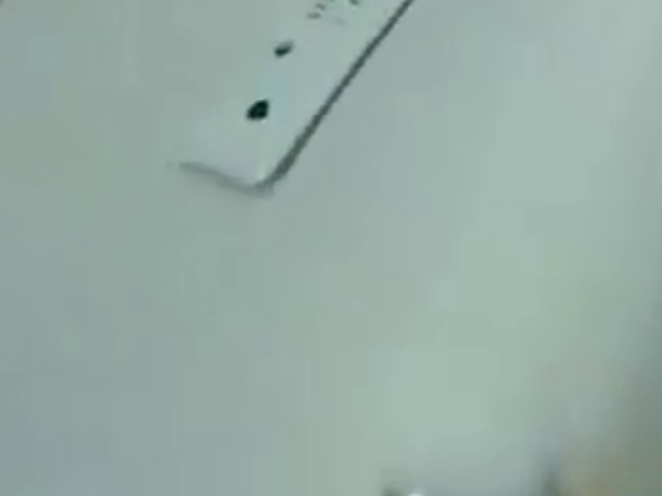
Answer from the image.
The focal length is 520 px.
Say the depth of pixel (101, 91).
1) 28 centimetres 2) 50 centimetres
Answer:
1
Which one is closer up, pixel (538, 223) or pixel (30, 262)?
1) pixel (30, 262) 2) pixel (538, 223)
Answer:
2
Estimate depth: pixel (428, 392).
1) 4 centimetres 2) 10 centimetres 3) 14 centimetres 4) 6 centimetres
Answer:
3
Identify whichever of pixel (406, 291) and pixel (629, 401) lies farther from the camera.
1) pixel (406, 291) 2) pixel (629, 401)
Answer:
1
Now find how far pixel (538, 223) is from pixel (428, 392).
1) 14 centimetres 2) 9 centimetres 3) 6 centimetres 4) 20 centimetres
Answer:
3
